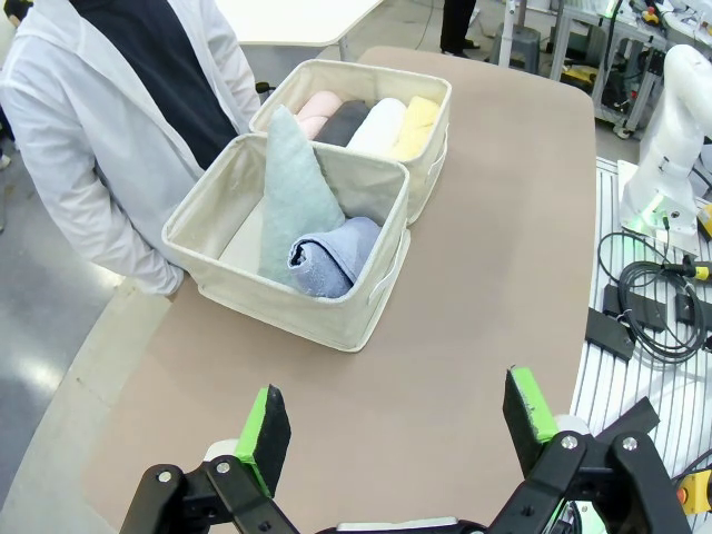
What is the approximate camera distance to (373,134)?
63.7 centimetres

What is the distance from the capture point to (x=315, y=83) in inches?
28.05

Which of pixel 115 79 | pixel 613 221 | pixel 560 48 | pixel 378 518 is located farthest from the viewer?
pixel 560 48

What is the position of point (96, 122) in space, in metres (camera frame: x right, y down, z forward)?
(-0.385, -0.222, 0.488)

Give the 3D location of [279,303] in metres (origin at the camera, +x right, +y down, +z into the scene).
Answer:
(-0.087, 0.038, 0.470)

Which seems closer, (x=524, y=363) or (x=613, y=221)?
(x=524, y=363)

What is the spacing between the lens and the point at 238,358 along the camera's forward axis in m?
0.534

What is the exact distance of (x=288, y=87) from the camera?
0.655 m

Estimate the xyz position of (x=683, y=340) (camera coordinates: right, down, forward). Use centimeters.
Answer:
(65.8, 13.9, 60.3)

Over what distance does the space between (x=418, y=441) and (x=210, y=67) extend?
700mm

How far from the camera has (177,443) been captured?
47.3 cm

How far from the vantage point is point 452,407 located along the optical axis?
47.5 cm

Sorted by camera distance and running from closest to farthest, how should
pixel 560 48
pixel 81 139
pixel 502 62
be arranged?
pixel 81 139, pixel 560 48, pixel 502 62

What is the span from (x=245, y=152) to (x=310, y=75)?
0.739 ft

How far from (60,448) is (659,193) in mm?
2185

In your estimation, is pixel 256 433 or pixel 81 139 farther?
pixel 81 139

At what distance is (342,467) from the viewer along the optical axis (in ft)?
1.468

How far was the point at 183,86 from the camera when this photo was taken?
607 millimetres

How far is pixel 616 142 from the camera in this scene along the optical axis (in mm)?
1977

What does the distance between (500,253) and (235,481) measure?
0.572 metres

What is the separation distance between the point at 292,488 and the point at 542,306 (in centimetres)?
41.8

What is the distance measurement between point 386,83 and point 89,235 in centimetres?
58.5

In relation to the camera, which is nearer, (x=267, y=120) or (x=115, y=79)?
(x=115, y=79)
